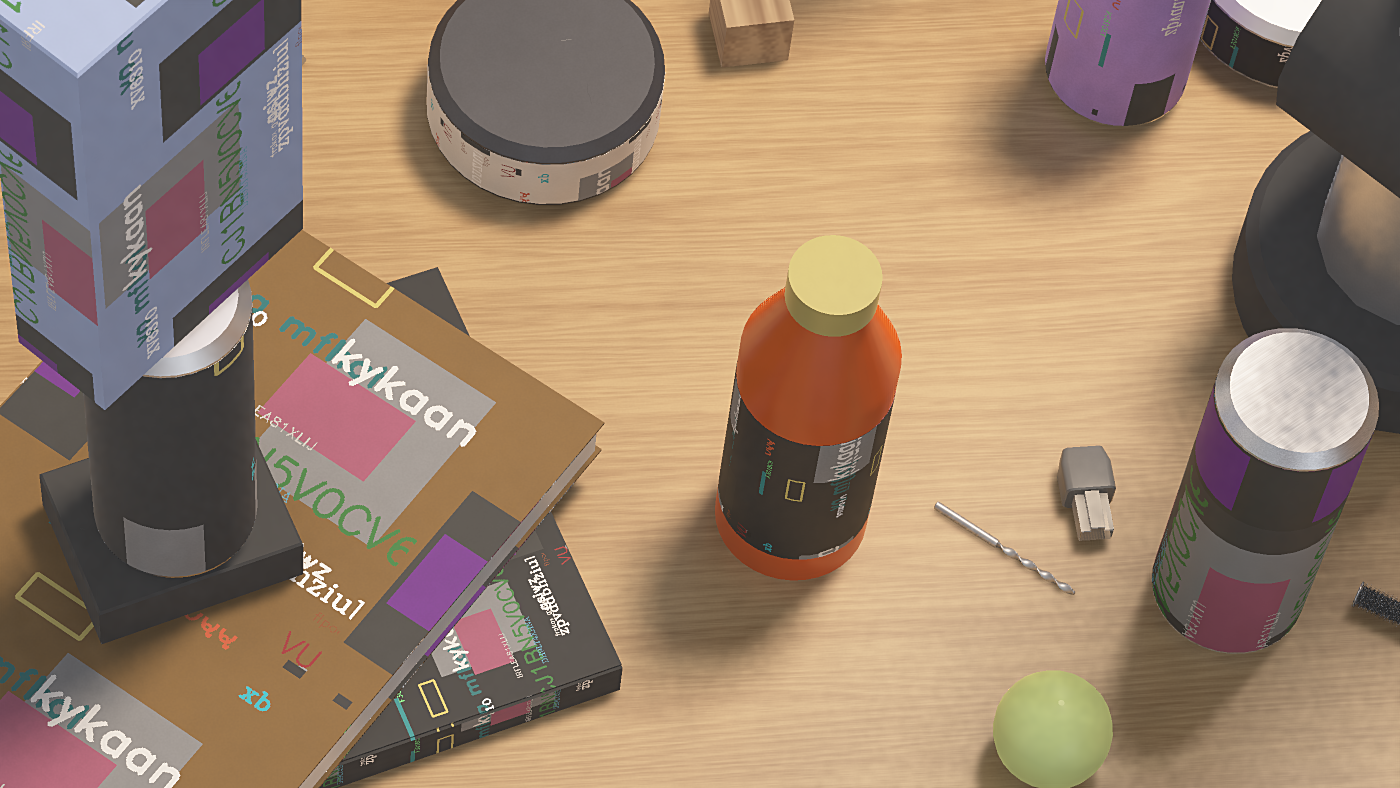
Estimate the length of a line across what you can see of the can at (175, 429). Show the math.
Actual size ≈ 5.2 cm
Edges: (87, 432), (254, 427)
Size in the image = √((254 − 87)² + (432 − 427)²) = 167 px
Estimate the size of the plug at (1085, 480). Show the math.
Actual size ≈ 3.4 cm
Edges: (1083, 447), (1090, 539)
Size in the image = √((1090 − 1083)² + (539 − 447)²) = 92 px
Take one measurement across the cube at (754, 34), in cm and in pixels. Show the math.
Actual size ≈ 2.8 cm
Edges: (714, 34), (791, 34)
Size in the image = 791 − 714 = 77 px
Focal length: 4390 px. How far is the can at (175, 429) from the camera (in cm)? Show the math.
Depth = focal length × actual size / size in the image = 4390 × 5.2 / 167 = 136.7 cm
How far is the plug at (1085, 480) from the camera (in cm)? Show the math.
Depth = focal length × actual size / size in the image = 4390 × 3.4 / 92 = 162.2 cm
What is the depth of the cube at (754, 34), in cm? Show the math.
Depth = focal length × actual size / size in the image = 4390 × 2.8 / 77 = 159.6 cm
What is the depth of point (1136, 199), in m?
1.60
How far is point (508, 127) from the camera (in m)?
1.55
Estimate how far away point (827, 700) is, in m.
1.49
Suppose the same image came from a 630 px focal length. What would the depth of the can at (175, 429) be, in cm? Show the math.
Depth = focal length × actual size / size in the image = 630 × 5.2 / 167 = 19.6 cm
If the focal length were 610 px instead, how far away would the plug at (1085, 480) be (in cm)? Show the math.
Depth = focal length × actual size / size in the image = 610 × 3.4 / 92 = 22.5 cm
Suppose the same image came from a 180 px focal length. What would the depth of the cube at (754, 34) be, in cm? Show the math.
Depth = focal length × actual size / size in the image = 180 × 2.8 / 77 = 6.5 cm
